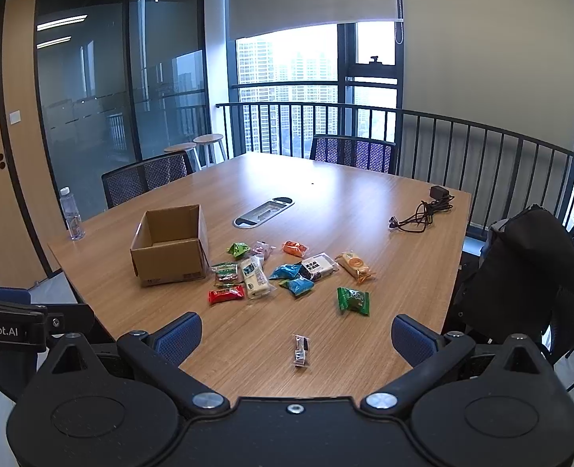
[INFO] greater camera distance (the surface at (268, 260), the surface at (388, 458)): the surface at (268, 260)
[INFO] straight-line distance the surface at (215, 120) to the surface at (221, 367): 2.857m
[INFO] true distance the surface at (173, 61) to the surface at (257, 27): 0.853m
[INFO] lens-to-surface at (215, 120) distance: 2.855m
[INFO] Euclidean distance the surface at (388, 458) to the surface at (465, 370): 0.051m
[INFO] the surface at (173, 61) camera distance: 2.332m
